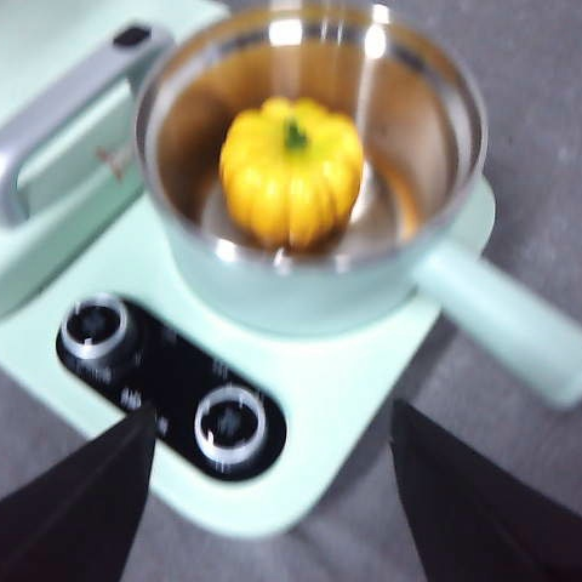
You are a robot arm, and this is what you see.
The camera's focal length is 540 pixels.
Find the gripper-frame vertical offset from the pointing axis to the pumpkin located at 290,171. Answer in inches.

up 1.2

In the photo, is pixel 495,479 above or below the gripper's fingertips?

below

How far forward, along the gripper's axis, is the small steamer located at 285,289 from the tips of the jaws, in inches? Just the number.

4.4

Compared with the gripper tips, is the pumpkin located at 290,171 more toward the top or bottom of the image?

top

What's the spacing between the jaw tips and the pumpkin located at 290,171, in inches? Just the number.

6.6

